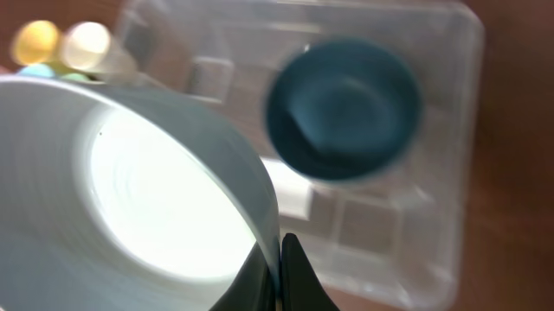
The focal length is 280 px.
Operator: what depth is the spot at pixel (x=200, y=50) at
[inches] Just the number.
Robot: 18.4
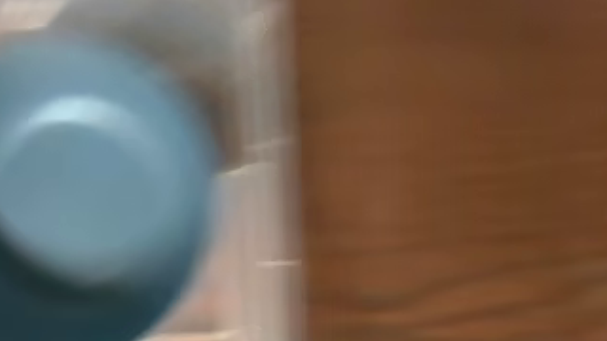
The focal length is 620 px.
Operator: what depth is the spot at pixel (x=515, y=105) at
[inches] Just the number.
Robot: 17.0
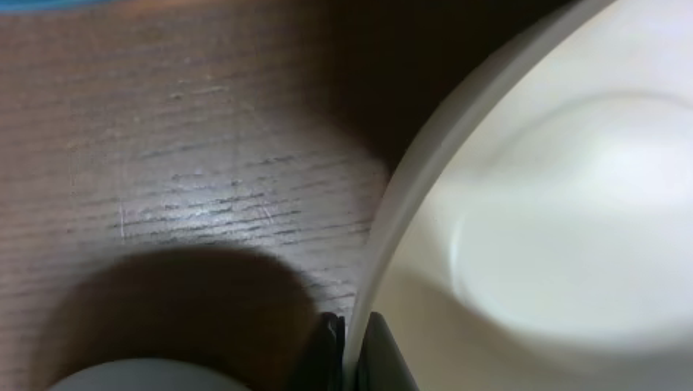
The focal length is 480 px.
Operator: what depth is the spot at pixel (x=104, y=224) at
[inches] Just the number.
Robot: 5.5
